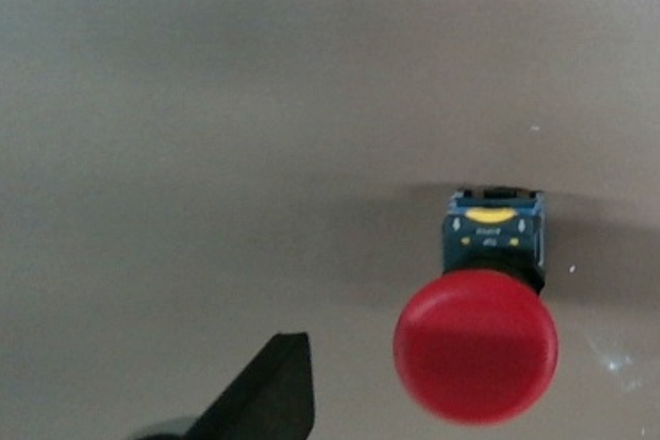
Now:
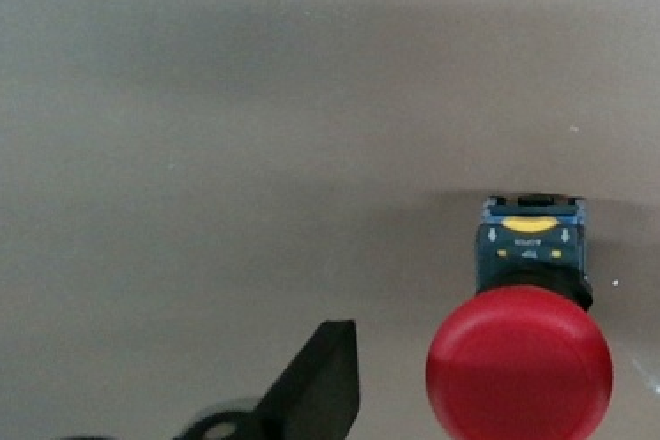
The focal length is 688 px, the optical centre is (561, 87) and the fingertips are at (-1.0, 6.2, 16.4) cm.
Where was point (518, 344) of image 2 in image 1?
[476, 320]
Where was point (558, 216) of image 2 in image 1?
[517, 208]
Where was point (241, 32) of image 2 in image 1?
[227, 34]
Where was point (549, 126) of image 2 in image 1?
[513, 125]
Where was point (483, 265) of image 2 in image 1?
[448, 251]
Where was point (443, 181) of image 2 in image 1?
[415, 173]
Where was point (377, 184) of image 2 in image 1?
[353, 176]
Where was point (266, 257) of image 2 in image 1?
[248, 241]
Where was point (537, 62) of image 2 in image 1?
[502, 66]
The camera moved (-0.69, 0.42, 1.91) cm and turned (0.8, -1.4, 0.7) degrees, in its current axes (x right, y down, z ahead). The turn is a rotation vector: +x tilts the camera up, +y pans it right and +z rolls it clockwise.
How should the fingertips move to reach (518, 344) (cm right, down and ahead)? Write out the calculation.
Same point in image 1: (476, 320)
Lens distortion: small, but the shift is too small to rely on once the turn is undone
Depth: about 13.9 cm
Right of the camera = (x - centre x) * depth / focal length = (518 - 561) * 13.9 / 688 = -0.9 cm
Down from the camera = (y - centre y) * depth / focal length = (344 - 87) * 13.9 / 688 = 5.2 cm
Offset = (right, down, depth) - fingertips = (-0.9, 5.2, 13.9) - (-1.0, 6.2, 16.4) = (0.1, -1.0, -2.5) cm
Between the fingers? maybe
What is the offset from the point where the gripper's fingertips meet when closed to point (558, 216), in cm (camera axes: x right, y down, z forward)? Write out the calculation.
Same point in image 1: (517, 208)
Lens distortion: small
With the camera's turn undone = (517, 208) rotated by (-0.8, 1.4, -0.7) degrees = (535, 218)
Disparity in x = 535 - 558 = -23 px
Pixels from centre = 535 - 561 = -26 px
Depth = (focal length * move right - pixels from centre * move ahead) / disparity = (688 * (-0.69) - (-26) * 1.91) / (-23) = (-474.72 - (-49.66)) / (-23) = -425.06 / (-23) = 18.5 cm
Right of the camera = (x - centre x) * depth / focal length = (558 - 561) * 18.5 / 688 = -0.1 cm
Down from the camera = (y - centre y) * depth / focal length = (216 - 87) * 18.5 / 688 = 3.5 cm
Offset = (right, down, depth) - fingertips = (-0.1, 3.5, 18.5) - (-1.0, 6.2, 16.4) = (0.9, -2.7, 2.1) cm
Between the fingers? no
